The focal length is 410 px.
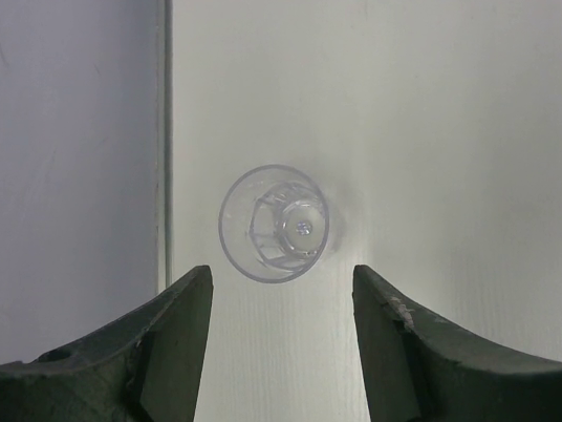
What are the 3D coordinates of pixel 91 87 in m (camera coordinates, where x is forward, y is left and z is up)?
(0.407, 0.187, 0.122)

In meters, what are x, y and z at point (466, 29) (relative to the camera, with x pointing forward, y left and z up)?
(0.337, -0.153, 0.150)

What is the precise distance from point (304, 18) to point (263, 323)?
11.45 inches

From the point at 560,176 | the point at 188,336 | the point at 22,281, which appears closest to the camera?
the point at 188,336

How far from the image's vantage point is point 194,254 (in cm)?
41.2

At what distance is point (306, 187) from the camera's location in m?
0.373

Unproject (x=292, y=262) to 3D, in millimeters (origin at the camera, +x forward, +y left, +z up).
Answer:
(357, -10, -45)

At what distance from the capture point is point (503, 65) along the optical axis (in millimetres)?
324

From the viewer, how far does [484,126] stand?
326 mm

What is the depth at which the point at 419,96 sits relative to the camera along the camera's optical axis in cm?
34.6

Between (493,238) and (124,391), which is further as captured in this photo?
(493,238)

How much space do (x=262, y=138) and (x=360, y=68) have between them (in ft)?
0.358

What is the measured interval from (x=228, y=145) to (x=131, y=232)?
0.146m

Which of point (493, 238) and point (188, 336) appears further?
point (493, 238)

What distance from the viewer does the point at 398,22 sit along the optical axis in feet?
1.175

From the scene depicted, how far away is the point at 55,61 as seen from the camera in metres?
0.368

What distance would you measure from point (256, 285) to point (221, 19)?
10.71 inches

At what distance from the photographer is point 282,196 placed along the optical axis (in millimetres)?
361

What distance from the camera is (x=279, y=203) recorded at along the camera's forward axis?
367 mm

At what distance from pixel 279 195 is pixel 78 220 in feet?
0.628

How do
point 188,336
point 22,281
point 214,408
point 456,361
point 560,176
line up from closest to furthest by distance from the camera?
point 456,361
point 188,336
point 560,176
point 22,281
point 214,408

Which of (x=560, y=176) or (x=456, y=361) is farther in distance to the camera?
(x=560, y=176)
